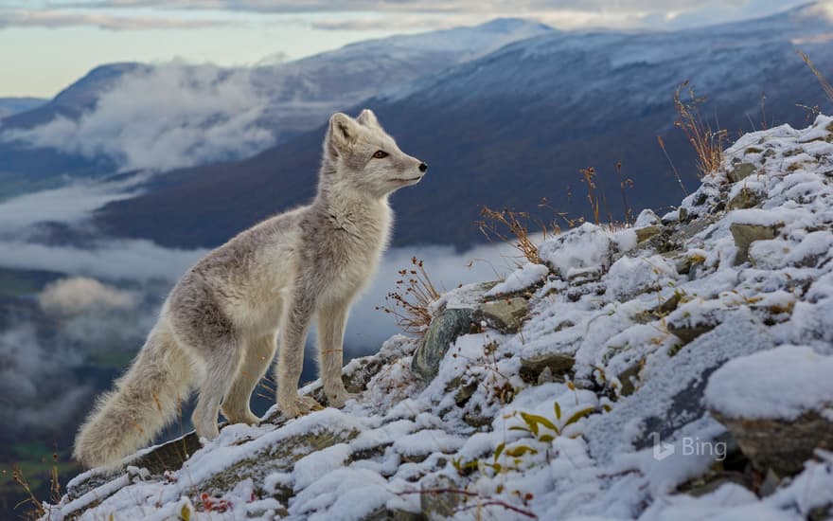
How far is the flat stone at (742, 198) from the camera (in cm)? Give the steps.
Opposite edges: (728, 202), (759, 199)
True size ≈ 30.2 cm
Apparent size = √((759 - 728)² + (202 - 199)²) = 31 px
Focal length ≈ 700 px
Distance from the camera = focal length × true size / apparent size = 700 × 30.2 / 31 = 681.9 cm
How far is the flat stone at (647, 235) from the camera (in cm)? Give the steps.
Opposite edges: (635, 233), (662, 226)
True size ≈ 30.0 cm
Apparent size = √((662 - 635)² + (233 - 226)²) = 28 px
Distance from the camera = focal length × true size / apparent size = 700 × 30.0 / 28 = 750.0 cm
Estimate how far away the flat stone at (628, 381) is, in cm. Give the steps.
Opposite edges: (639, 362), (625, 396)
True size ≈ 23.9 cm
Apparent size = √((639 - 625)² + (396 - 362)²) = 37 px
Distance from the camera = focal length × true size / apparent size = 700 × 23.9 / 37 = 452.2 cm
